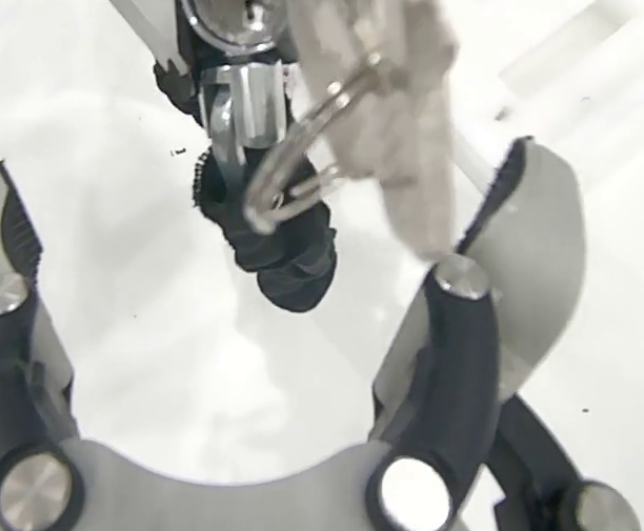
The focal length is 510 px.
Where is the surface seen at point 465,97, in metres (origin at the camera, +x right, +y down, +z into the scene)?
(0.094, -0.109, 0.331)

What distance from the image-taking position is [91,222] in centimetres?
36.3

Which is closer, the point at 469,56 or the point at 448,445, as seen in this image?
the point at 448,445

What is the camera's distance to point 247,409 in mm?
361

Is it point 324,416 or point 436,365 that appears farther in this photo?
point 324,416

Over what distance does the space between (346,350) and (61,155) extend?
25.9 cm

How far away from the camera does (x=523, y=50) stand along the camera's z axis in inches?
13.05

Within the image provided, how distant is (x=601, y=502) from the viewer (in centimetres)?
8.2

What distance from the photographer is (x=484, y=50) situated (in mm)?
332

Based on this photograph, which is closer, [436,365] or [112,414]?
[436,365]

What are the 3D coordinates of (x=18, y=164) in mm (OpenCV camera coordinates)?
(-243, -75, 363)

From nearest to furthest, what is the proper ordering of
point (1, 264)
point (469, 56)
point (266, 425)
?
point (1, 264) → point (469, 56) → point (266, 425)

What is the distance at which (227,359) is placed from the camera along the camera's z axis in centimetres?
36.1

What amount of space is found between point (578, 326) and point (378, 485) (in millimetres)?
332

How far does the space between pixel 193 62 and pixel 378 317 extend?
0.29 metres

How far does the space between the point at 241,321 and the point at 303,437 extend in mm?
84

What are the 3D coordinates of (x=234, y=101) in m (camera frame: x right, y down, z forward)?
(-0.016, -0.029, 0.086)

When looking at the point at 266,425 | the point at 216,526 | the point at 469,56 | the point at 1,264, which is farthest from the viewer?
the point at 266,425

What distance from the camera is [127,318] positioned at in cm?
36.2

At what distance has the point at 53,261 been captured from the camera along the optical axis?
1.190 ft

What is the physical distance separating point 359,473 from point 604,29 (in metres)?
0.37

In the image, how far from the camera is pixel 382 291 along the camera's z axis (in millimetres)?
361

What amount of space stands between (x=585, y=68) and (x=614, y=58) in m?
0.02
